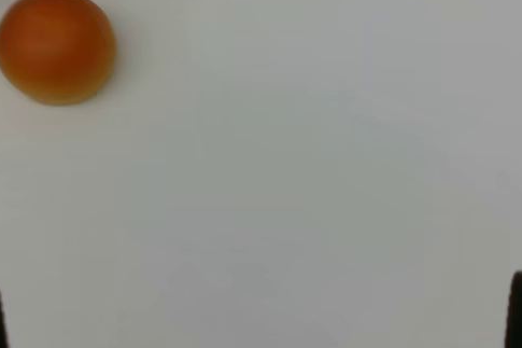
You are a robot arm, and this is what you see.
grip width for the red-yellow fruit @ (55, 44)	6.4 cm
